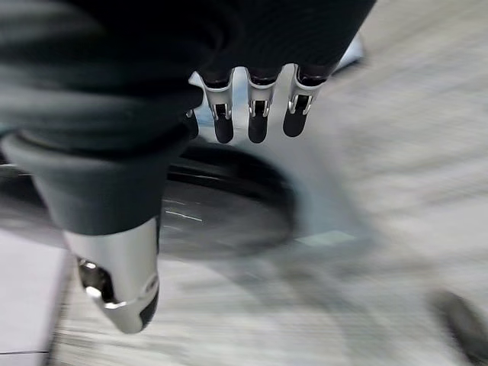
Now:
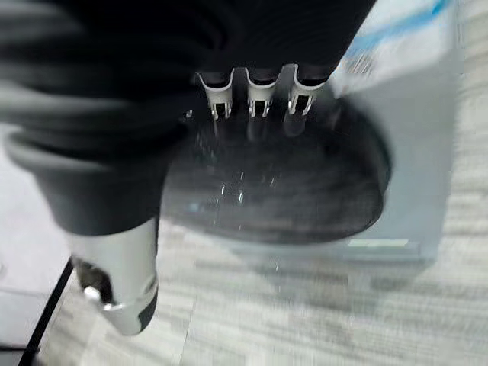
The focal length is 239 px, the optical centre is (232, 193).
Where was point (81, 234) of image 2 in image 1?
on the gripper
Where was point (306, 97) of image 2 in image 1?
on the gripper
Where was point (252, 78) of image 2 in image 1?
on the gripper
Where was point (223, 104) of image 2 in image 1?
on the gripper
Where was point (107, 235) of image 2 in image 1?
on the gripper
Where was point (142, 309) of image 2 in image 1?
on the gripper
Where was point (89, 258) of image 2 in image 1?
on the gripper
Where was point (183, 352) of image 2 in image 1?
out of view
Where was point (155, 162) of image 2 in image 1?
on the gripper
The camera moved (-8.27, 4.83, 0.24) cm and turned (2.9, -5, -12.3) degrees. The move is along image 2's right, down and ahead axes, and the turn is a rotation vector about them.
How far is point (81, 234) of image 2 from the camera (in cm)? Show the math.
In image 1: it moves with the camera, so can't triangulate
Depth ≈ 6.6 cm
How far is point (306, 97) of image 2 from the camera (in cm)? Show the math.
In image 1: it moves with the camera, so can't triangulate
Depth ≈ 12.9 cm
